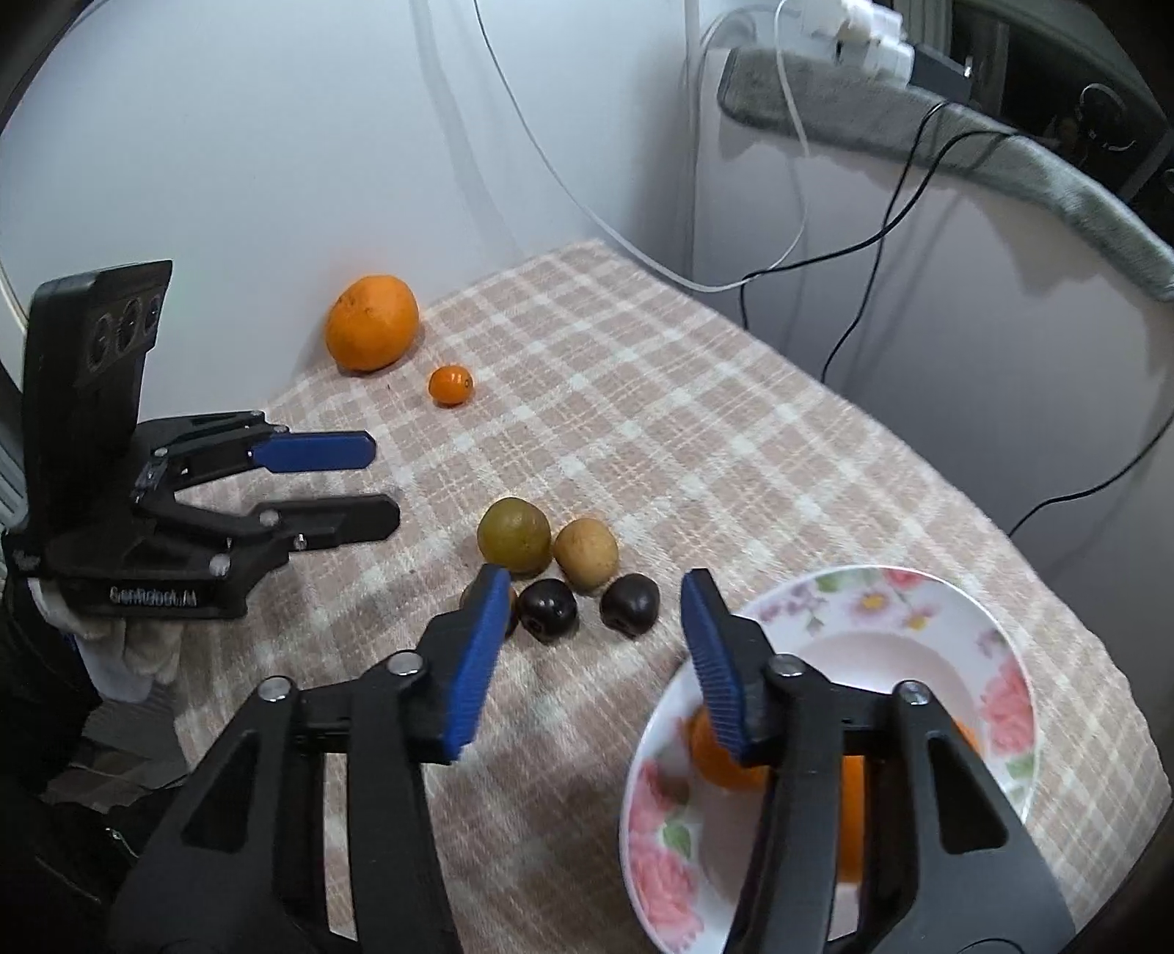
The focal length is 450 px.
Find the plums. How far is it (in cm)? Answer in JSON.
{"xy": [547, 609], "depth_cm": 17.1}
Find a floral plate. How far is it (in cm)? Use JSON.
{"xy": [946, 630], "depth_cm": 13.5}
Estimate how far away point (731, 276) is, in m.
0.465
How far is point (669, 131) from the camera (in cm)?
36.5
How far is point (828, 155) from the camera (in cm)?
27.9
